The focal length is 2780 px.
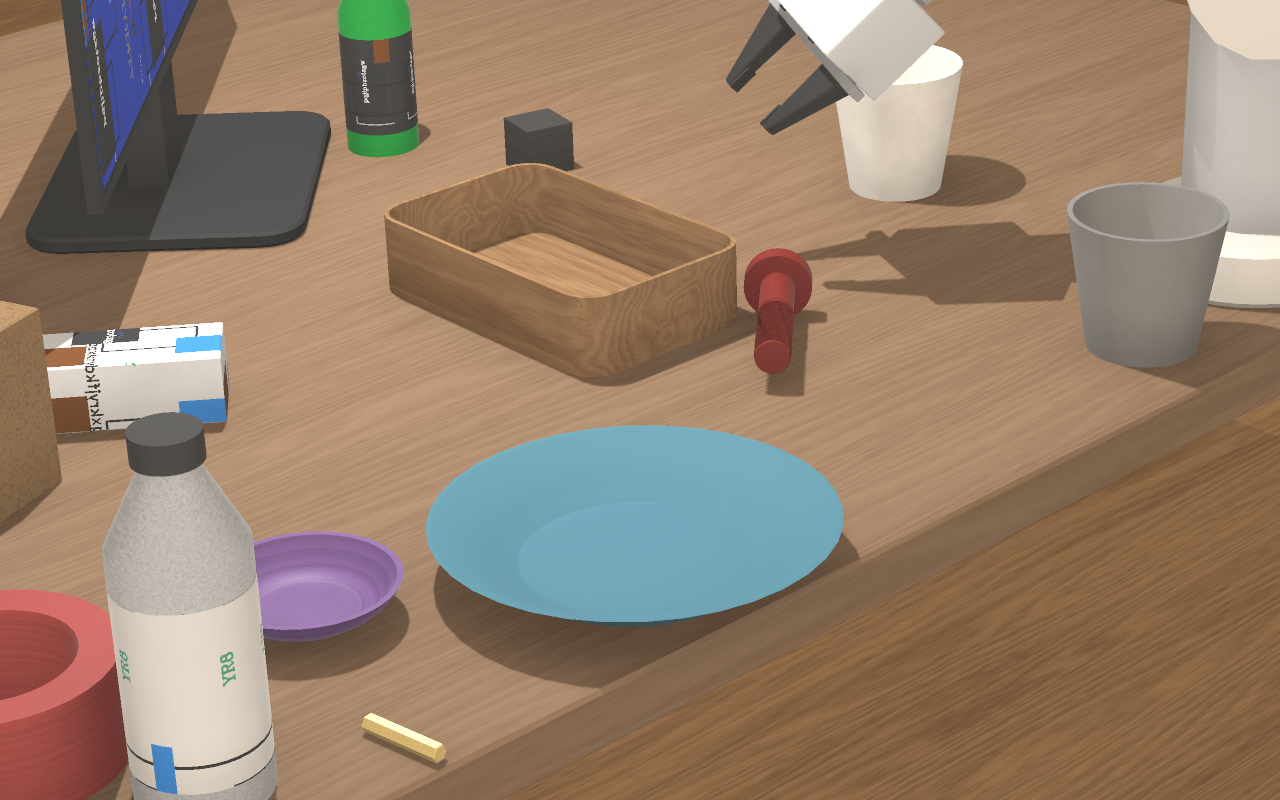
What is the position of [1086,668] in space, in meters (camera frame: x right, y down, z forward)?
(0.387, 0.232, 2.406)

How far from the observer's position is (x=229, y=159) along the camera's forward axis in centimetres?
178.1

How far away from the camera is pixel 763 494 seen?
1334mm

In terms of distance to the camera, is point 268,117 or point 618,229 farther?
point 268,117

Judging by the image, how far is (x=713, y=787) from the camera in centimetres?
225.7

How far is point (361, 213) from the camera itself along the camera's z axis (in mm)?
1716

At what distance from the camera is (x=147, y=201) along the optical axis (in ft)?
5.638

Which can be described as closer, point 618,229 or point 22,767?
point 22,767

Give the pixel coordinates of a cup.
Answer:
(902, 131)

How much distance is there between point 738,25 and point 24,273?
2.019 ft

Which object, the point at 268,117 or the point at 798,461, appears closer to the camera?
the point at 798,461

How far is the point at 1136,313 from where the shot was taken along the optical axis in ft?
4.796

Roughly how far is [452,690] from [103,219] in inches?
23.43

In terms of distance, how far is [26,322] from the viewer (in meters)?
1.349

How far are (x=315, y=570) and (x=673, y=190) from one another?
1.704 feet

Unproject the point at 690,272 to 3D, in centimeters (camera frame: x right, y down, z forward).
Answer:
(2.7, -6.9, 150.9)

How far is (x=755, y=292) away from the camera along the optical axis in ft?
5.074

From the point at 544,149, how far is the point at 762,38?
0.721 feet
